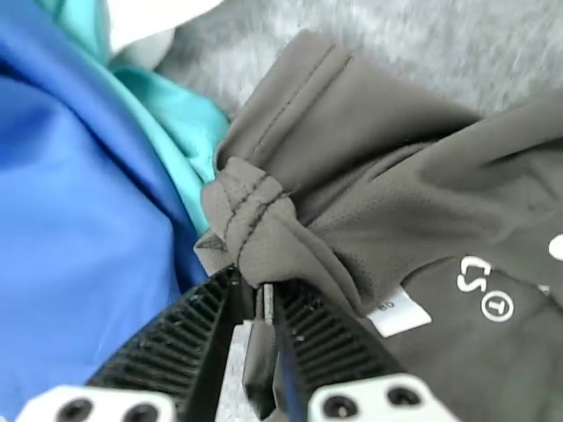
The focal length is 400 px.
Input: From where this photo was taken, how far away is the spot at pixel (164, 115), in cm? No need to be exact. Reply in plain English.
Output: Estimated at 13 cm.
Input: Which is nearest the camera out of the spot at pixel (127, 291) and the spot at pixel (297, 367)? Reply in plain English.
Output: The spot at pixel (297, 367), by the look of it.
Input: Report the depth value at the spot at pixel (84, 64). Give it in cm. No need to be exact. Reply in plain English.
Output: Close to 11 cm.
Input: Depth estimate for the spot at pixel (69, 105), please. Give it in cm. No need to be exact. Reply in plain English.
Output: Depth: 11 cm.
